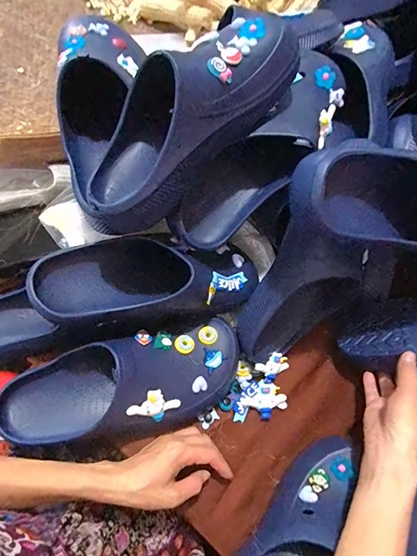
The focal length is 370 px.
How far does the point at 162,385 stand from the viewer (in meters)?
0.430

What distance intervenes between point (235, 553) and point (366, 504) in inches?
7.01

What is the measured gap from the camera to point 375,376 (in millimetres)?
491

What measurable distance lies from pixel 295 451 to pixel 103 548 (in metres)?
0.260

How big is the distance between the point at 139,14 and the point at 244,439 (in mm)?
804

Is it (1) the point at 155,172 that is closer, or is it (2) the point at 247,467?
(1) the point at 155,172

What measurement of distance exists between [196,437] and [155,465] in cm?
6.4

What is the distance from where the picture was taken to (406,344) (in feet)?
1.489

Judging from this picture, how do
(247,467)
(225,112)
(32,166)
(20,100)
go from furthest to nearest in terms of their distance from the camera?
(20,100)
(32,166)
(247,467)
(225,112)

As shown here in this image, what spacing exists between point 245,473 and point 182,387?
14.4 centimetres

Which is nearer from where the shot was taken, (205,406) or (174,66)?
(174,66)

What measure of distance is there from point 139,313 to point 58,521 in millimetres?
252

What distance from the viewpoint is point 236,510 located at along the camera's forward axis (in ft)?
1.477

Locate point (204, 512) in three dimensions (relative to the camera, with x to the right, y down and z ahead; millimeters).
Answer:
(-5, 285, 441)

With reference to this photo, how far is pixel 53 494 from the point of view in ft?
1.214

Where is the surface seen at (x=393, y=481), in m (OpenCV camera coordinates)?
(0.176, 0.195, 0.353)

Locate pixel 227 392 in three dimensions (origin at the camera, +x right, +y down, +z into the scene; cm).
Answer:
(2.6, 15.5, 49.8)

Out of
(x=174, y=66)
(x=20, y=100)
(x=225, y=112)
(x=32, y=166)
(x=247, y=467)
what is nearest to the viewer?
(x=174, y=66)

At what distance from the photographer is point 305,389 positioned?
1.695 ft

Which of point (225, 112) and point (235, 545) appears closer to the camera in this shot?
point (225, 112)

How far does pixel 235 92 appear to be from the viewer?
1.163 feet

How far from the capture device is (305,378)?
0.521 m

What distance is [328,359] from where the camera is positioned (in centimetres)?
53.3
